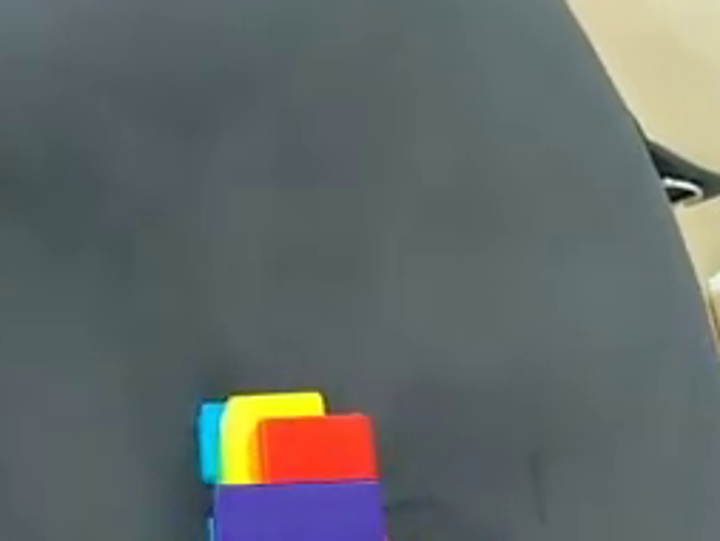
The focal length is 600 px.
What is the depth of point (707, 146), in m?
1.675
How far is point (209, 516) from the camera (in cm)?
25.2
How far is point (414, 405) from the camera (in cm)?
29.1
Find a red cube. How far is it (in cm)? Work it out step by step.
Pixel: (297, 448)
Edges: (260, 454), (374, 446)
Size in pixels = √((374 − 260)² + (454 − 446)²) = 114 px
Real size ≈ 2.9 cm
Distance = focal length × real size / size in pixels = 600 × 2.9 / 114 = 15.3 cm
